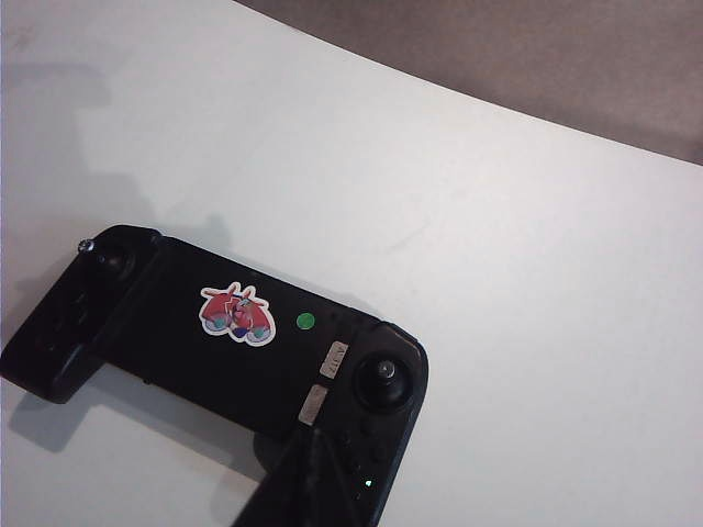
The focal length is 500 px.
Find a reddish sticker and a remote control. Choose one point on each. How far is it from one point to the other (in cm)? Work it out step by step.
Reddish sticker: pixel (233, 312), depth ≈ 27.1 cm
Remote control: pixel (323, 378), depth ≈ 25.1 cm
Gap across the image ≈ 5.9 cm
Depth gap = 27.1 - 25.1 = 2.0 cm
Straight-line distance = √(gap across the image² + depth gap²) = √(5.9² + 2.0²) = 6.2 cm
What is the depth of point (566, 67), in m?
1.11
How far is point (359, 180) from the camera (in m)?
0.33
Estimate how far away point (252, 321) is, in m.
0.27
